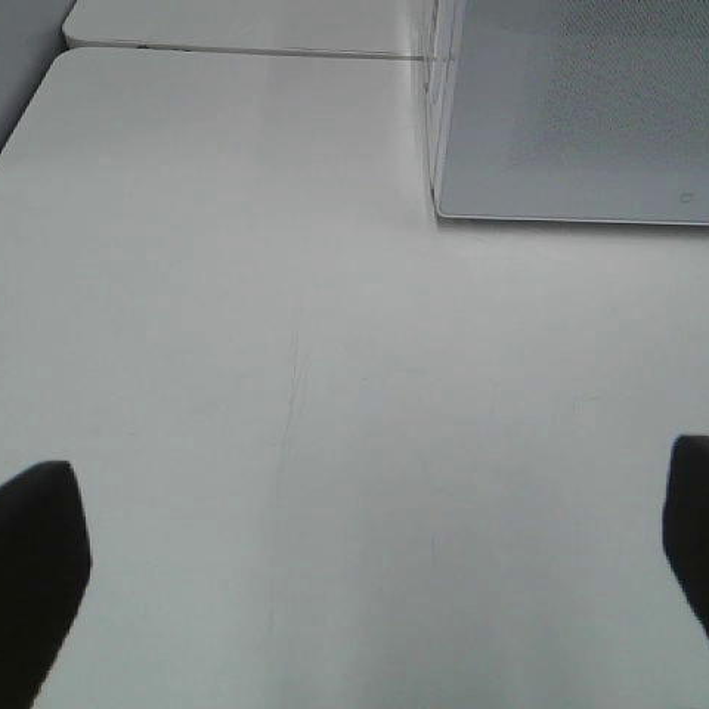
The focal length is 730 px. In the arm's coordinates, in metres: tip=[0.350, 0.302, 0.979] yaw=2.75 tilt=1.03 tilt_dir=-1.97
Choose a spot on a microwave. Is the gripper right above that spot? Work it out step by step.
Microwave: pixel (659, 111)
Spot straight below the gripper: below the picture
Error right in the picture ≈ 0.187 m
Error up in the picture ≈ 0.350 m
Picture right, in the arm's axes = (cos(yaw), sin(yaw)) = (cos(2.75), sin(2.75)) = (-0.924, 0.382)
Picture up, in the arm's axes = (-sin(yaw), cos(yaw)) = (-0.382, -0.924)
Move = error right × picture right + error up × picture up = 0.187 × (-0.924, 0.382) + 0.350 × (-0.382, -0.924) = (-0.306, -0.252) m
Target = tip + move = (0.350, 0.302) + (-0.306, -0.252) = (0.044, 0.050) m
Distance to move = √((-0.306)² + (-0.252)²) = 0.396 m
Lined up (within 0.02 m)? 0.396 ≥ 0.02, so no
